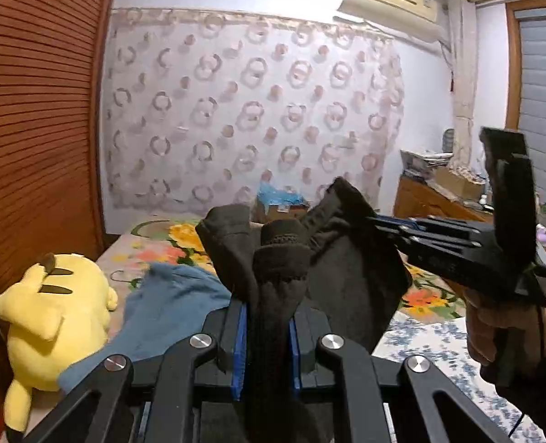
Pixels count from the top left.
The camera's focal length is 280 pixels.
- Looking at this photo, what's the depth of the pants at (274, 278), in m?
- about 0.11 m
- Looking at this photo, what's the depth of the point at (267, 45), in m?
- about 1.62 m
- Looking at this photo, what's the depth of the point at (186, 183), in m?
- about 1.88 m
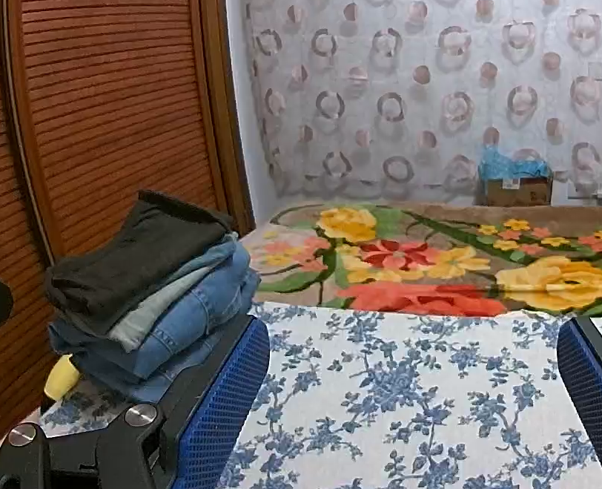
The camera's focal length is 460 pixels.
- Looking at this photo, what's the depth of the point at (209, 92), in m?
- about 1.39 m
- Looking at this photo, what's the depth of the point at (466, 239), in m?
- about 1.26 m
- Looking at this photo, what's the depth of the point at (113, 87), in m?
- about 1.06 m
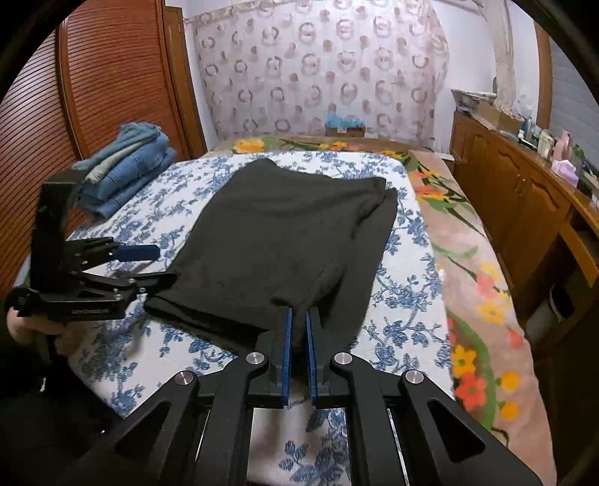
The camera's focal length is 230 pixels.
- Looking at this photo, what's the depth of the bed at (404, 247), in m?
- about 0.21 m
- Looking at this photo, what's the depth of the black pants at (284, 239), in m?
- about 0.22 m
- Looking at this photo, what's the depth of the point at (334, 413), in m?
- about 0.12 m
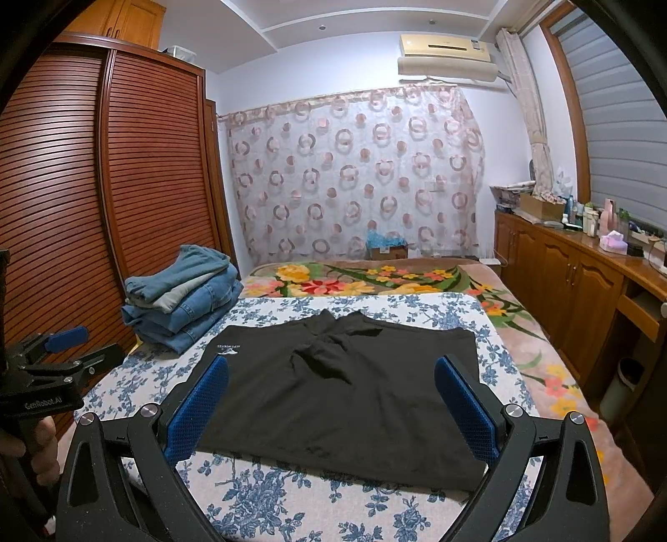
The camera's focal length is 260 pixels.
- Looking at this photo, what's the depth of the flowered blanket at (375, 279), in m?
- about 1.21 m
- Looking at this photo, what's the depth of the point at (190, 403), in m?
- about 0.08 m
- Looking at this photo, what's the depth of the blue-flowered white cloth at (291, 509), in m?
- about 0.12 m
